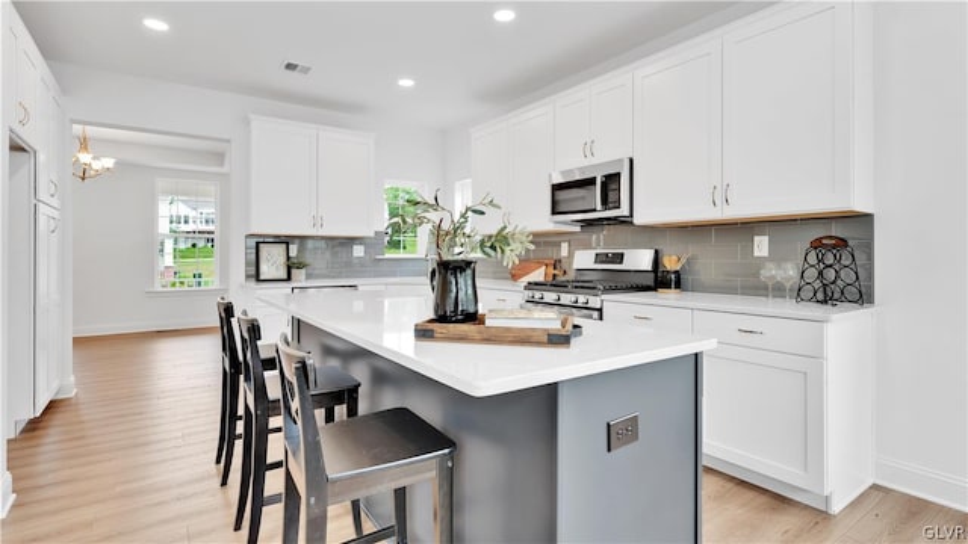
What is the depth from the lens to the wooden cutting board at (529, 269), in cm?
445.7
